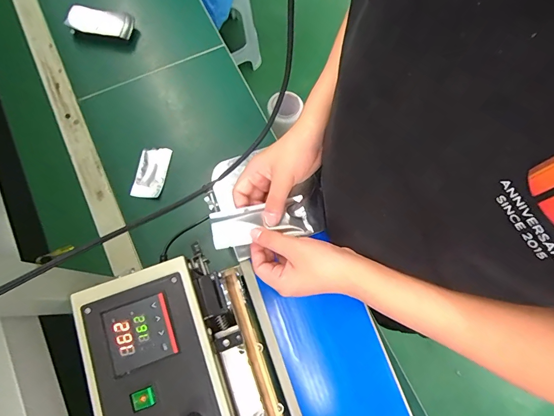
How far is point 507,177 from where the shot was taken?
197 millimetres

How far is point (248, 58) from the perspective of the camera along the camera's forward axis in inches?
60.59

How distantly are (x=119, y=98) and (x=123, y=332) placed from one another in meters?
0.538

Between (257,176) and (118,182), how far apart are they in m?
0.369

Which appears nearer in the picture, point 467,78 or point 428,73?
point 467,78

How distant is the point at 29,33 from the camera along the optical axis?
0.784 m

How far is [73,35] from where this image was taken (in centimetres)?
78.0

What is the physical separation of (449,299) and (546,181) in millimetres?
182

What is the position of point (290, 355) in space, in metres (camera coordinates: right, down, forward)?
(0.019, 0.210, 0.501)

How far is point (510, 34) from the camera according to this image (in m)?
0.173

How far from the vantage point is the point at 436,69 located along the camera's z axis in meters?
0.226

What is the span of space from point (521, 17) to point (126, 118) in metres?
0.707

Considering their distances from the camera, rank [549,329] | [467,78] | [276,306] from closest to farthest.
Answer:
[467,78], [549,329], [276,306]

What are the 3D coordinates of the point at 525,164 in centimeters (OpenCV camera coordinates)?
(13.2, -2.3, 18.6)

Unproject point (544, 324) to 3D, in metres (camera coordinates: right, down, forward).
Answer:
(0.220, 0.096, 0.289)

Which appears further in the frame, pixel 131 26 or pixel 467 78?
pixel 131 26

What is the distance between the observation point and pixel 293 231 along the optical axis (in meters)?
0.446

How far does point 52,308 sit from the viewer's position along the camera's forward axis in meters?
0.405

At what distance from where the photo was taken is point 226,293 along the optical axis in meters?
0.431

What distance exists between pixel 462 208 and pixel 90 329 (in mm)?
379

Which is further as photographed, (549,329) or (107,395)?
(107,395)

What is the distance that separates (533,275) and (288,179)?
27.1 centimetres

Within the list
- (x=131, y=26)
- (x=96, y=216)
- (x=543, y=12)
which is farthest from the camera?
(x=131, y=26)
